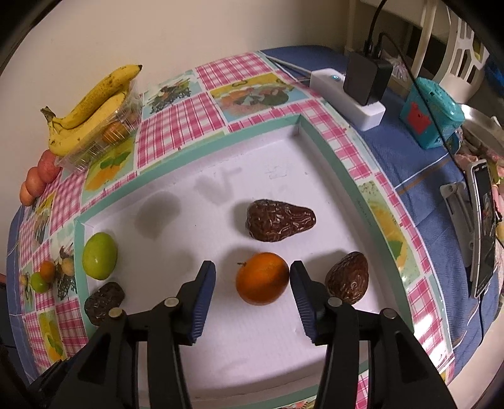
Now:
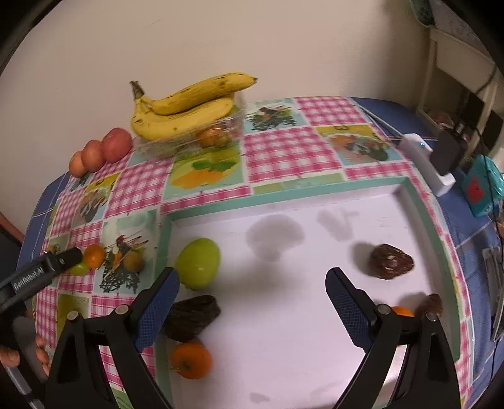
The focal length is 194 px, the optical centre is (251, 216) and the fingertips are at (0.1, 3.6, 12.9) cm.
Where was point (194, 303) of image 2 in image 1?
[100, 292]
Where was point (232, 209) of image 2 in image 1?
[121, 198]
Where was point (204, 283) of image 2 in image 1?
[105, 272]
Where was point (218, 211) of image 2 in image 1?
[111, 204]
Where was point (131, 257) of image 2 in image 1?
[68, 263]
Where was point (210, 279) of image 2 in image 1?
[111, 267]
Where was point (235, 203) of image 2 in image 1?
[121, 192]
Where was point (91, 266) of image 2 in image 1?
[48, 281]
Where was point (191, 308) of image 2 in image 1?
[98, 296]
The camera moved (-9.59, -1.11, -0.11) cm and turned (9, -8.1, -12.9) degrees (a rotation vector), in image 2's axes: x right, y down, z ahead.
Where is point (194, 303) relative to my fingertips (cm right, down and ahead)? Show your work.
In image 1: (100, 292)
Lens distortion: too large to triangulate
Depth ≈ 15.0 cm
Right of the camera ≈ -4.9 cm
Down from the camera ≈ 7.5 cm
From the fingertips = (right, down, depth) − fingertips = (-4.9, 7.5, 15.0) − (0.1, 3.6, 12.9) = (-5.0, 3.9, 2.1) cm
If I closed now, would that point be between the fingertips? no
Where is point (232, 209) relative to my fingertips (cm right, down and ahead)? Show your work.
In image 1: (121, 198)
Lens distortion: too large to triangulate
Depth ≈ 20.1 cm
Right of the camera = (x − centre x) × depth ÷ focal length = (232 − 251) × 20.1 ÷ 194 = -2.0 cm
Down from the camera = (y − centre y) × depth ÷ focal length = (209 − 216) × 20.1 ÷ 194 = -0.7 cm
From the fingertips = (right, down, depth) − fingertips = (-2.0, -0.7, 20.1) − (0.1, 3.6, 12.9) = (-2.1, -4.3, 7.2) cm
If I closed now, would that point be between the fingertips? no
